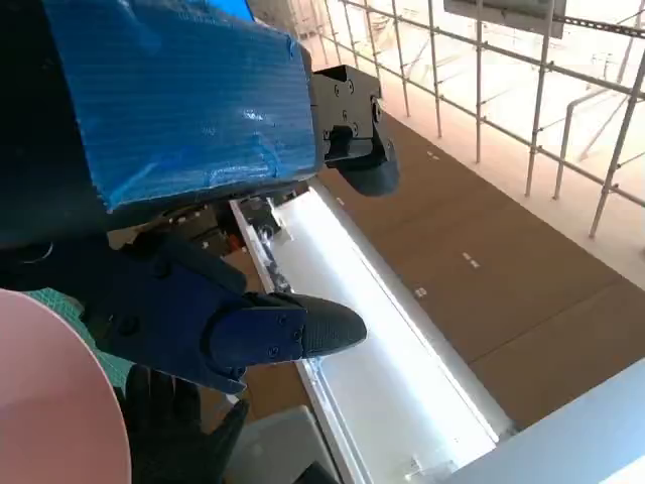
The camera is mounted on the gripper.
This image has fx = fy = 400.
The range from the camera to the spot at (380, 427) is 184.7 centimeters.
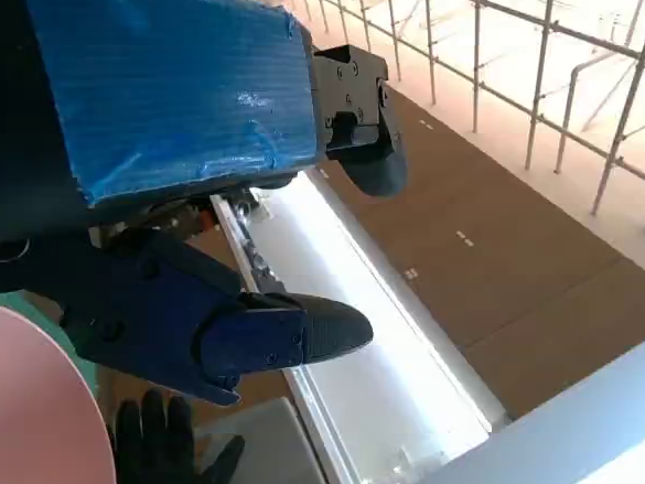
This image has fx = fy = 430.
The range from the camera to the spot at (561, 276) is 180.1 centimeters.
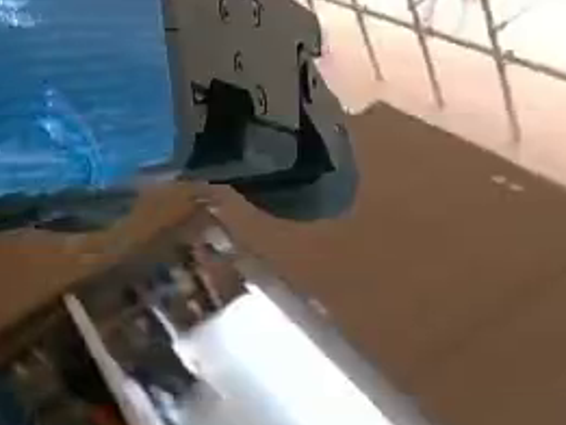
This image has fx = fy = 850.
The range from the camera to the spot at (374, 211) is 298.5 centimeters.
